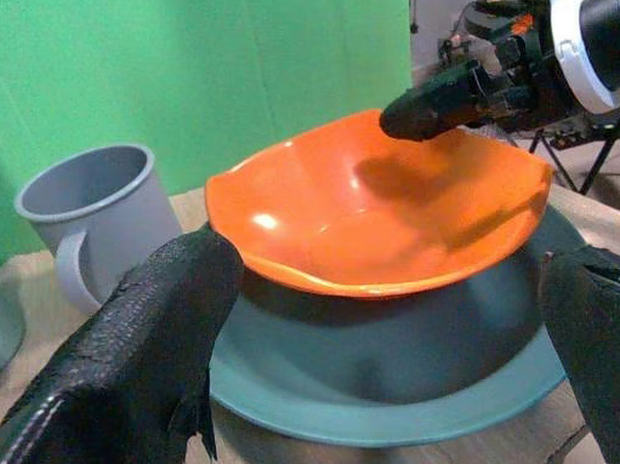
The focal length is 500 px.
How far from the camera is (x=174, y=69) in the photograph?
0.410 m

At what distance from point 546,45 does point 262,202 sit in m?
0.198

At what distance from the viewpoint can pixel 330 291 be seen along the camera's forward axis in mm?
221

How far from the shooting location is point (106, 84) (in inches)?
15.36

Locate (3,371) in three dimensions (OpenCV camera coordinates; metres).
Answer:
(-0.184, 0.084, 0.312)

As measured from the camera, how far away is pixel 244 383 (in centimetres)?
24.6

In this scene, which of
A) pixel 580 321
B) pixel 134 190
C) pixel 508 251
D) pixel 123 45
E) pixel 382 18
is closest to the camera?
pixel 580 321

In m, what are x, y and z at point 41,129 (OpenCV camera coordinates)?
(-0.199, -0.077, 0.381)

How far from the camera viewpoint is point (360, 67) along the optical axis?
500 millimetres

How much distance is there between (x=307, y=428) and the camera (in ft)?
0.705

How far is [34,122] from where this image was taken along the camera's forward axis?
37.7 centimetres

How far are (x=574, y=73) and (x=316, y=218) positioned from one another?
0.192 meters

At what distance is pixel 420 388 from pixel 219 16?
329 mm

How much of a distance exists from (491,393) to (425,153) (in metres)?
0.174

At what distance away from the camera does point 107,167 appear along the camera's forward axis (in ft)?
1.196

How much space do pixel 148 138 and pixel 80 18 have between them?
3.99 inches

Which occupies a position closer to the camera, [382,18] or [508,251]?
[508,251]

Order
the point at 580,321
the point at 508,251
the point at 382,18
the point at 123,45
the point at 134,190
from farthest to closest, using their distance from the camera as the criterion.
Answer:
the point at 382,18 → the point at 123,45 → the point at 134,190 → the point at 508,251 → the point at 580,321

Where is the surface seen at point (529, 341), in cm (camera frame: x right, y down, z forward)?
(11.3, 5.6, 24.6)

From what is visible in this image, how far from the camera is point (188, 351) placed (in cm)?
7.7

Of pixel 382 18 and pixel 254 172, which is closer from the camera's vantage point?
pixel 254 172

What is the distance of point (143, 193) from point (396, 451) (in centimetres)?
20.9

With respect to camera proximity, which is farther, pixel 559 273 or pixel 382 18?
pixel 382 18
